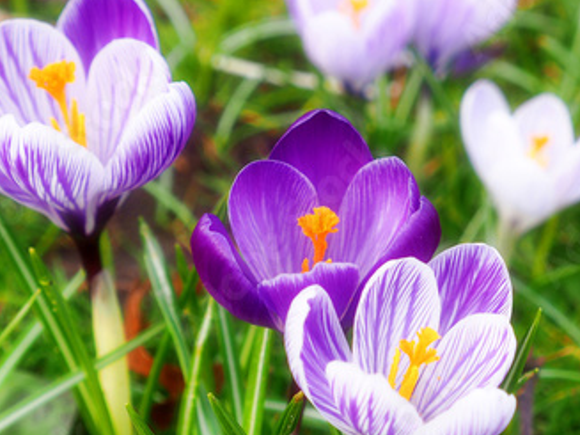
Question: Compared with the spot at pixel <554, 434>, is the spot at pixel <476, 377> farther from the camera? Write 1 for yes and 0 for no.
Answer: 0

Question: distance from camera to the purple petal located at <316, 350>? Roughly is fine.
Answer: 26 centimetres.

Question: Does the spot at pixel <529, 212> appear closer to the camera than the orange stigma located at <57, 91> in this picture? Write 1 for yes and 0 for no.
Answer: 0

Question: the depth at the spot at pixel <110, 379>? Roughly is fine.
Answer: 33 centimetres.

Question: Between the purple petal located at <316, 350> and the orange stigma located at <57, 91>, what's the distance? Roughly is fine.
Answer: 9 centimetres.

